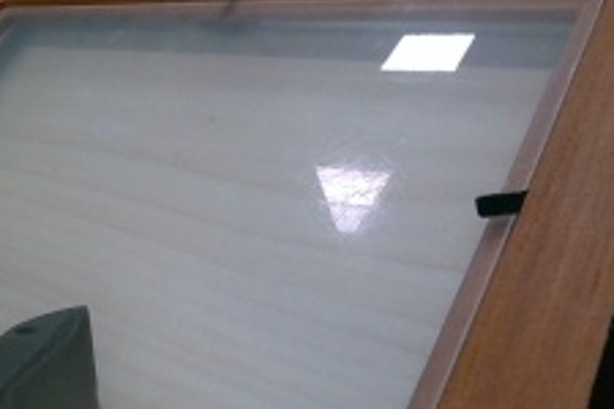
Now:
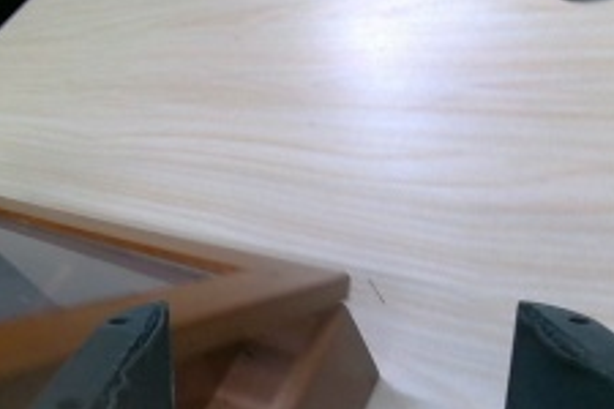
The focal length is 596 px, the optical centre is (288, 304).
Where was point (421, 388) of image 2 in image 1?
out of view
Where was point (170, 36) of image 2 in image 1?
out of view
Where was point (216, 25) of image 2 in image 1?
out of view
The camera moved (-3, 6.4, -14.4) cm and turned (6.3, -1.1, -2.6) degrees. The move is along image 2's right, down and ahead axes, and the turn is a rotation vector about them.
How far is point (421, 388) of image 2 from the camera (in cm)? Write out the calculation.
In image 1: out of view, so can't triangulate
Depth by eye ≈ 22.5 cm
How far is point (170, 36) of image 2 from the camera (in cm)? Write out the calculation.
In image 1: out of view, so can't triangulate
Depth by eye ≈ 45.5 cm
